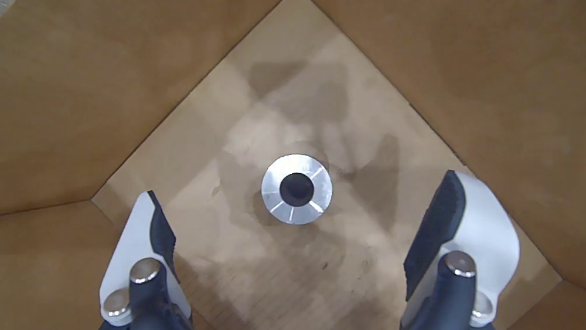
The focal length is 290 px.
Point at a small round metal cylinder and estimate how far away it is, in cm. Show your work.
Location: (295, 187)
Edge pixels: (261, 189), (331, 189)
Span in the image = 331 - 261 = 70 px
Physical span ≈ 3.8 cm
Distance from the camera = focal length × physical span / span in the image = 290 × 3.8 / 70 = 15.7 cm
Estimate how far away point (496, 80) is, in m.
0.110
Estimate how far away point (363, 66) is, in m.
0.199
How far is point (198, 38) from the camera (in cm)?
16.4
